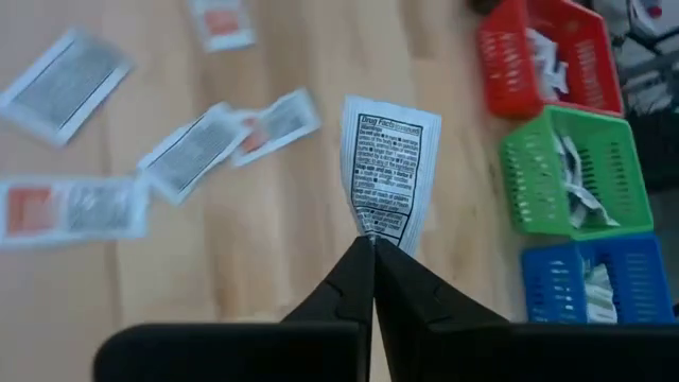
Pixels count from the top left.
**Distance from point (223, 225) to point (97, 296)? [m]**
0.068 meters

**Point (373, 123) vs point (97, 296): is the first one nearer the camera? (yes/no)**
yes

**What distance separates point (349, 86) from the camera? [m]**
0.260 meters

